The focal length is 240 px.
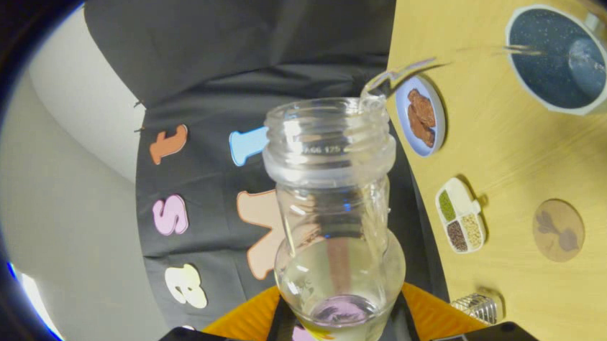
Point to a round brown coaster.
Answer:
[557,230]

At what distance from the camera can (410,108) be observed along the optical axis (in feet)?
1.698

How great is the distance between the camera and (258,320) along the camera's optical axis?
0.298 ft

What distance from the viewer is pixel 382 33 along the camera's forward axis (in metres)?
0.726

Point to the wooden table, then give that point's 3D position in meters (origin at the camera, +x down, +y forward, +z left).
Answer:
(527, 161), at (-0.023, 0.206, -0.289)

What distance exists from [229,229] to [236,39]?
80.7 cm

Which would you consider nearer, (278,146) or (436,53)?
(278,146)

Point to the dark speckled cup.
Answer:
[556,60]

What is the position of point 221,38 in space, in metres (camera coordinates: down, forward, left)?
(-0.569, 0.715, 0.334)

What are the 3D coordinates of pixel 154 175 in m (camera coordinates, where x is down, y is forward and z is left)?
(0.006, 0.951, 0.711)

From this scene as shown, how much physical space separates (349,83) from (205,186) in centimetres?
74.1

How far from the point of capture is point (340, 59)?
0.878 meters

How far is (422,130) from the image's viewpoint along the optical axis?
1.615 ft

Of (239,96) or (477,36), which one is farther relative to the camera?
(239,96)

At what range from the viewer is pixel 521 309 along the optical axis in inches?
7.63

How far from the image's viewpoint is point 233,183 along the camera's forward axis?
0.864 m

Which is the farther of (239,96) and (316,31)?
(239,96)

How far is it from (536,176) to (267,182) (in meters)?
0.779

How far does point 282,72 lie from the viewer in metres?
0.912

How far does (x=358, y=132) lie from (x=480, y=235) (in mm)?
420

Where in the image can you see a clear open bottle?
[335, 211]
